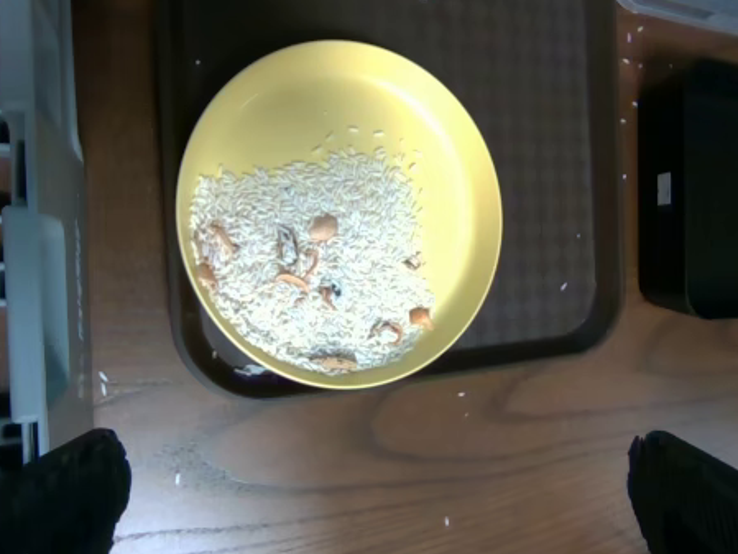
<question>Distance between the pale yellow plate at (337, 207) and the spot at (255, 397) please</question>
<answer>4.3in</answer>
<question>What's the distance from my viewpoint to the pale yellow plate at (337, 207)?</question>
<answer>11.7in</answer>
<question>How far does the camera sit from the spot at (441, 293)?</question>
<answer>12.7in</answer>
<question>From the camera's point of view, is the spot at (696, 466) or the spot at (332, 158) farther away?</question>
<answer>the spot at (332, 158)</answer>
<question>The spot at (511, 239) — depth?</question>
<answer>13.8in</answer>
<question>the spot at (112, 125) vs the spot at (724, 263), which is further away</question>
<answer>the spot at (724, 263)</answer>
